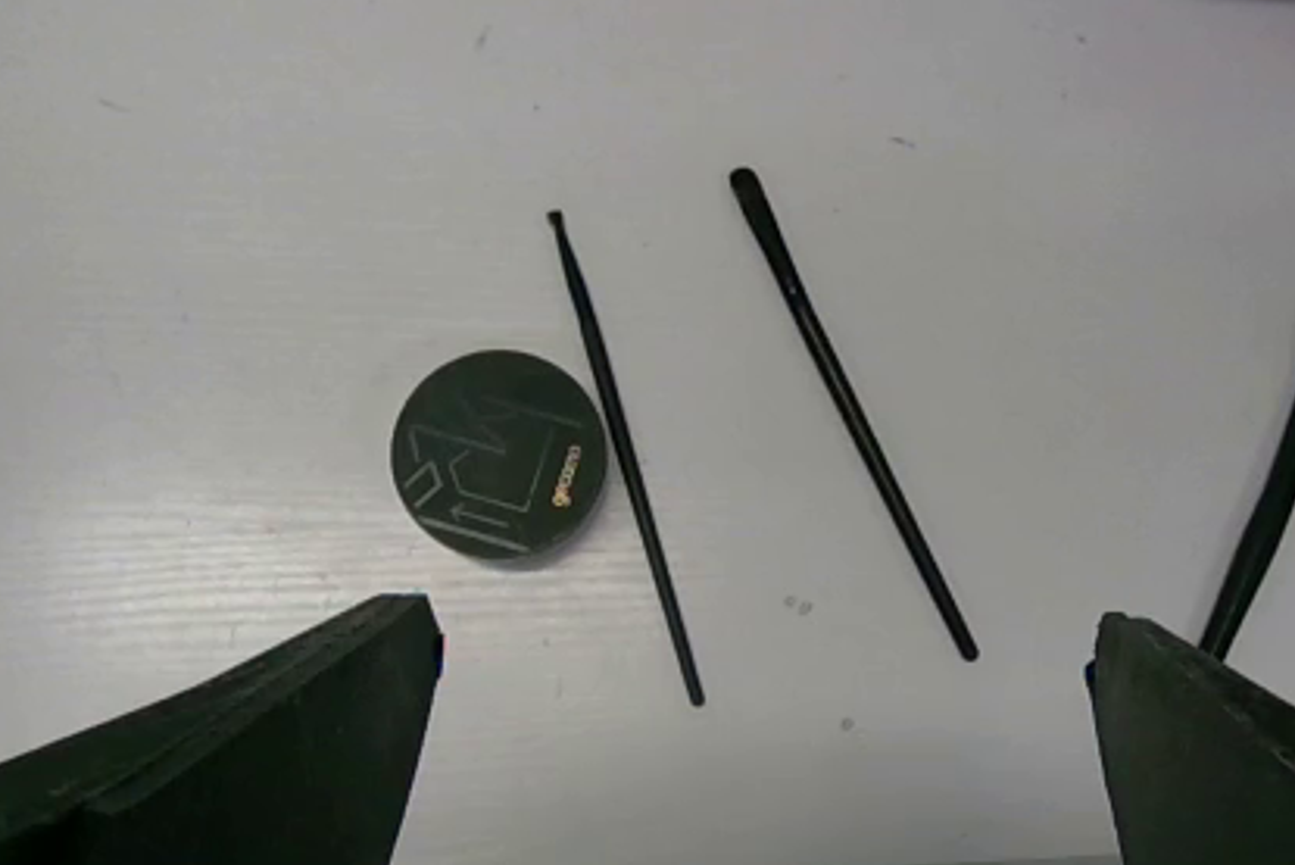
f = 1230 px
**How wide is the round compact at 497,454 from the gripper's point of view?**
About 6.1 centimetres

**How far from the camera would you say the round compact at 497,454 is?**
About 35.6 centimetres

